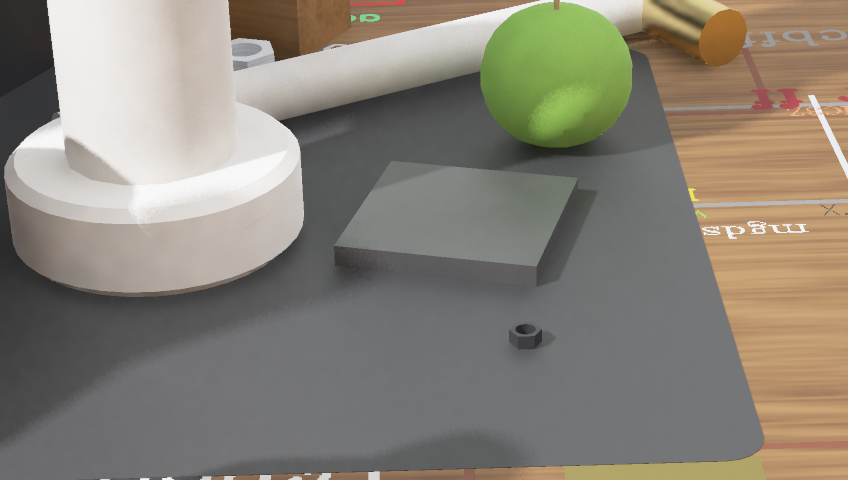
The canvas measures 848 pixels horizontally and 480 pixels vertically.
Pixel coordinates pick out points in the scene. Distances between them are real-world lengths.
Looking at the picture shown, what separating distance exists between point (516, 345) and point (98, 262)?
0.497 ft

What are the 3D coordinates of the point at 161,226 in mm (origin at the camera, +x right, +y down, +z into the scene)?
(-91, -5, 689)

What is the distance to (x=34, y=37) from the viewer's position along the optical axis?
0.89 m

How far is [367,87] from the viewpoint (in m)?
0.84

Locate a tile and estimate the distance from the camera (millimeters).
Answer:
(459,223), 732 millimeters

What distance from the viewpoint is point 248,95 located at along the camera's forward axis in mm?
818

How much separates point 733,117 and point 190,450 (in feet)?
1.05

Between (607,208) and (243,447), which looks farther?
(607,208)

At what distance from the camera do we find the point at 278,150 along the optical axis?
730 mm

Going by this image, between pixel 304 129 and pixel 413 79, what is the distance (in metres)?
0.06

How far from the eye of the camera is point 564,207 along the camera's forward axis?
742 millimetres

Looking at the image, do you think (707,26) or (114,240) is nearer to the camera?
(114,240)

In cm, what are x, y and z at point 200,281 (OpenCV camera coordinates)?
(-7.9, 1.5, 70.2)

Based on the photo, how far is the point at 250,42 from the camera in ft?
2.91

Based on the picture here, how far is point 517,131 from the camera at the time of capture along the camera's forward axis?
2.605ft

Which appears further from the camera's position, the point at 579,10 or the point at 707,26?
the point at 707,26

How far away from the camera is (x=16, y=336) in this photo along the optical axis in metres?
0.68

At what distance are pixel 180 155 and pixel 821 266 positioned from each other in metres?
0.23
